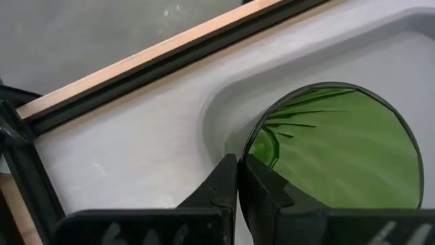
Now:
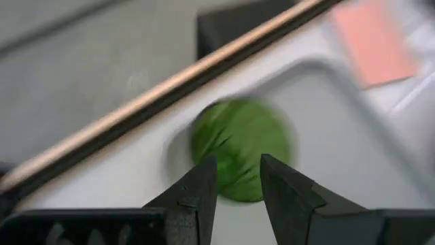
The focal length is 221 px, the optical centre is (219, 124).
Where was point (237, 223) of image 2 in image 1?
hidden
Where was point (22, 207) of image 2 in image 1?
[40, 145]
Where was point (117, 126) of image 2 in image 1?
[149, 68]
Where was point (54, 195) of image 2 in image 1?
[73, 139]
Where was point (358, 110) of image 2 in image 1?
out of view
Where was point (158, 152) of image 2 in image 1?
[195, 110]
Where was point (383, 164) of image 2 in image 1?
out of view
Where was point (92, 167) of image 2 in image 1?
[116, 113]
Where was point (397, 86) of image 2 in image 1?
out of view
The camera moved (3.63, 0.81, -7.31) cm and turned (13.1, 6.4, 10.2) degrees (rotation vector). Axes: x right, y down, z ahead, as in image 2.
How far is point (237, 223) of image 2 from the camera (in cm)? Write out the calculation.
Same point in image 1: hidden, so can't triangulate
Depth by eye ≈ 31.2 cm
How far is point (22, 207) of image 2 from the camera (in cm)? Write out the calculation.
Same point in image 1: (40, 145)
Lens distortion: small
Corrected for the turn = (40, 145) rotated by (-13.1, -6.4, -10.2) degrees = (-8, 244)
Parallax in y = 244 - 207 = 37 px
Pixels from centre = 244 - 124 = 120 px
Depth = (focal length × move down - pixels from centre × move ahead) / parallax = (221 × 0.81 - 120 × (-7.31)) / 37 = (179.01 - (-877.2)) / 37 = 1056.21 / 37 = 28.5 cm
